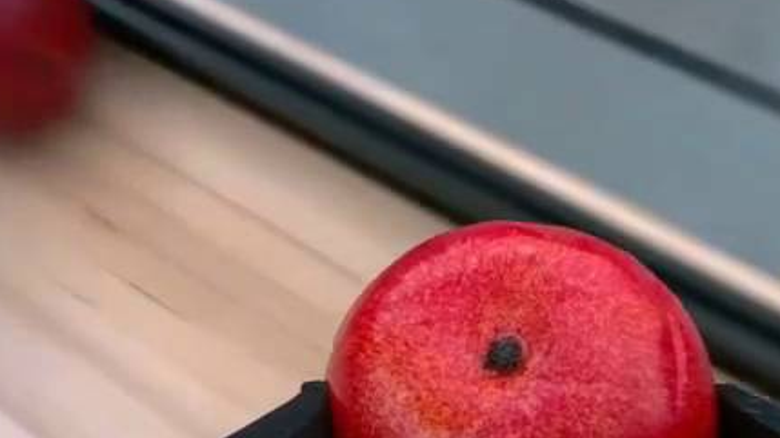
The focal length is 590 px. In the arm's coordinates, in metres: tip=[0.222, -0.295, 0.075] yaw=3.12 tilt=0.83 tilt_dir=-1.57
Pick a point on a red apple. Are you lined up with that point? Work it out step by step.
Red apple: at (520, 411)
Spot straight below the gripper: (532, 406)
Error right in the image ≈ -0.004 m
Error up in the image ≈ -0.007 m
Image right, in the arm's axes = (cos(yaw), sin(yaw)) = (cos(3.12), sin(3.12)) = (-1.000, 0.022)
Image up, in the arm's axes = (-sin(yaw), cos(yaw)) = (-0.022, -1.000)
Move = error right × image right + error up × image up = -0.004 × (-1.000, 0.022) + (-0.007) × (-0.022, -1.000) = (0.004, 0.007) m
Target = tip + move = (0.222, -0.295) + (0.004, 0.007) = (0.226, -0.288) m
Distance to move = √(0.004² + 0.007²) = 0.008 m
Lined up (within 0.02 m)? 0.008 < 0.02, so yes
